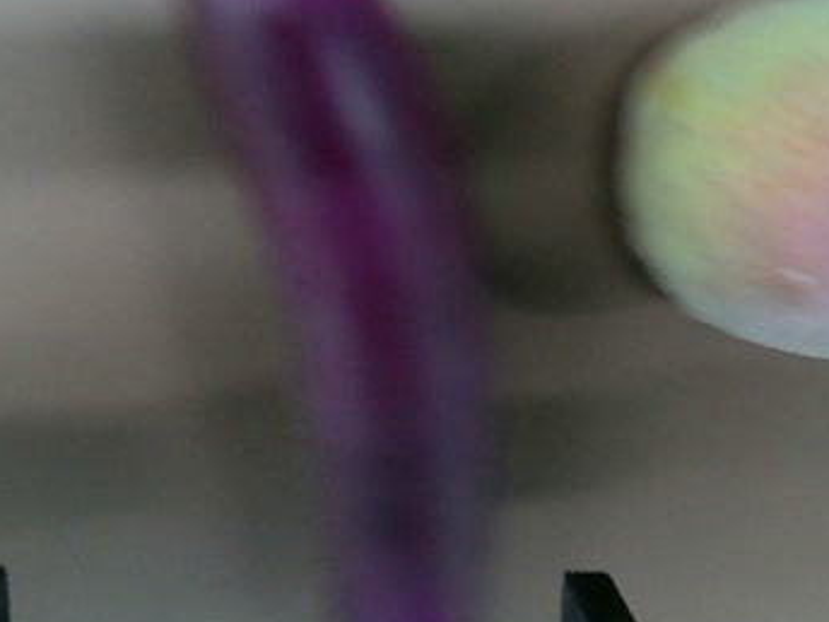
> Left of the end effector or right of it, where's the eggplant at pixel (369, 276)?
Right.
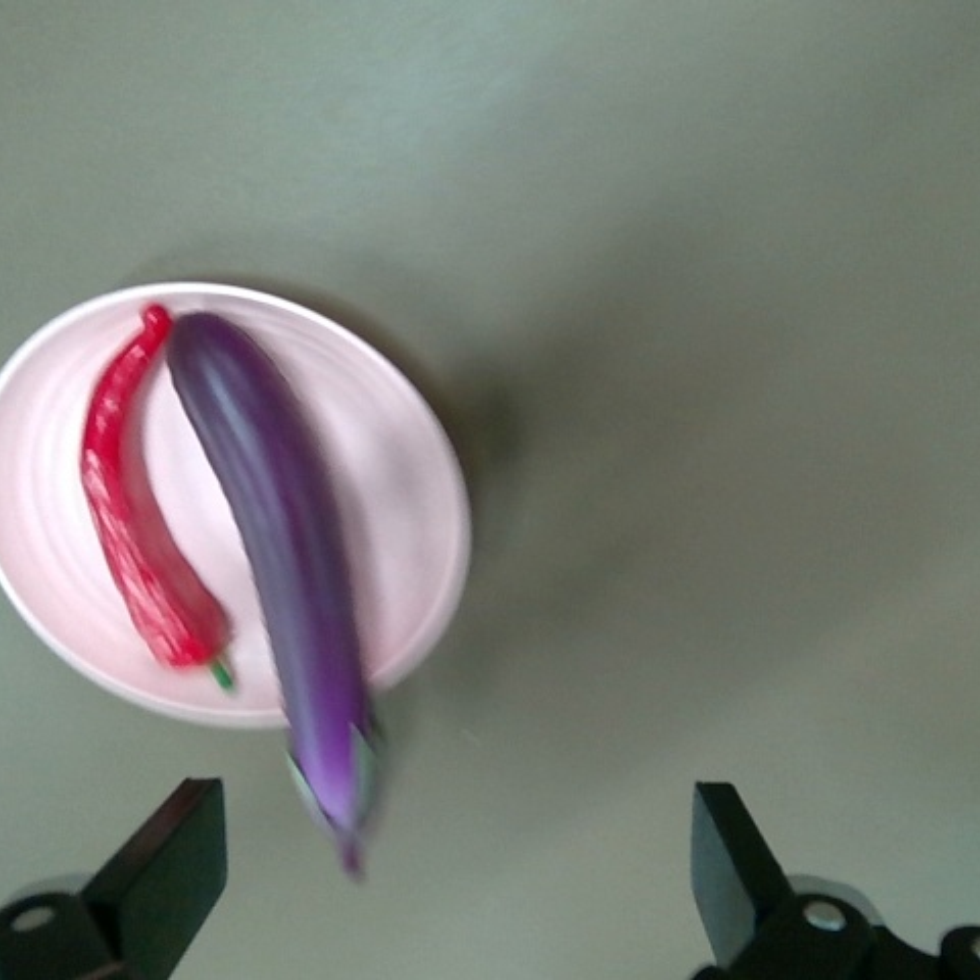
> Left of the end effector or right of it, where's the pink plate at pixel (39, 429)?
Left.
